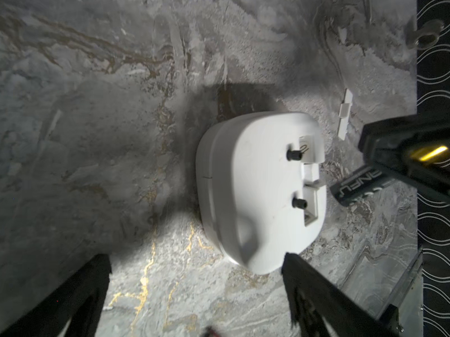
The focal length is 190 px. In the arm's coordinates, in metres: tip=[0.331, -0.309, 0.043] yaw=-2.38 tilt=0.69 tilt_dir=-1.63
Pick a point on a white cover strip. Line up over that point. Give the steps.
White cover strip: at (344, 114)
Going straight down, the gripper lands at: (174, 243)
Error right in the image ≈ 0.215 m
Error up in the image ≈ 0.098 m
Image right, in the arm's axes = (cos(yaw), sin(yaw)) = (cos(-2.38), sin(-2.38)) = (-0.724, -0.690)
Image up, in the arm's axes = (-sin(yaw), cos(yaw)) = (0.690, -0.724)
Move = error right × image right + error up × image up = 0.215 × (-0.724, -0.690) + 0.098 × (0.690, -0.724) = (-0.088, -0.219) m
Goal = tip + move = (0.331, -0.309) + (-0.088, -0.219) = (0.243, -0.528) m
Distance to move = √((-0.088)² + (-0.219)²) = 0.236 m
Lined up before the move (within 0.02 m)? 0.236 ≥ 0.02, so no
